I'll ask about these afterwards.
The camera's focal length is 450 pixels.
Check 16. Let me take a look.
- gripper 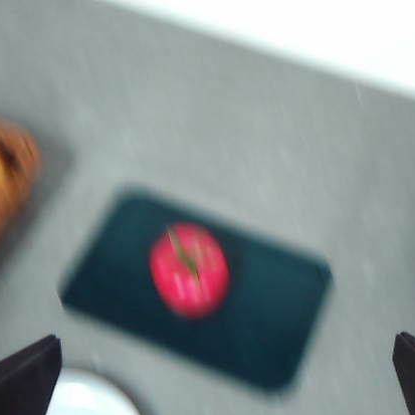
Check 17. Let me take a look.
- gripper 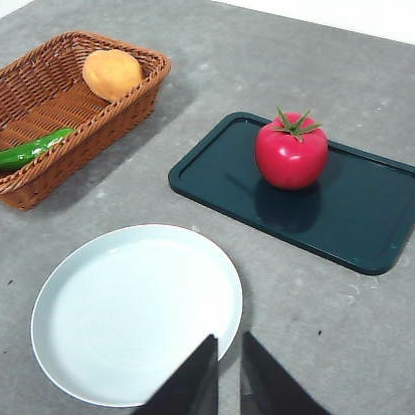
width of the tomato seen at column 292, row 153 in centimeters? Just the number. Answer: 7.5
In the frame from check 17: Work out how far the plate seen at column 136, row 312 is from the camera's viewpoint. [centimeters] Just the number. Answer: 41.1
